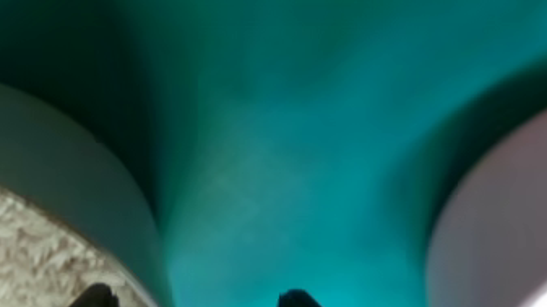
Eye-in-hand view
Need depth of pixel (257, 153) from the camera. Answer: about 13 cm
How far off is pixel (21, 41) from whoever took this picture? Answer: about 11 cm
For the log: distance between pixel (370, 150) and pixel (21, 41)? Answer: about 9 cm
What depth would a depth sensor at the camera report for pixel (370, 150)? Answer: about 13 cm
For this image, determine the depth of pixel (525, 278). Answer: about 10 cm
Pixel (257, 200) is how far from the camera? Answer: about 14 cm
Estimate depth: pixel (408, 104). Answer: about 13 cm
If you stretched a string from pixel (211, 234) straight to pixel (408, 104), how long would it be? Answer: about 6 cm
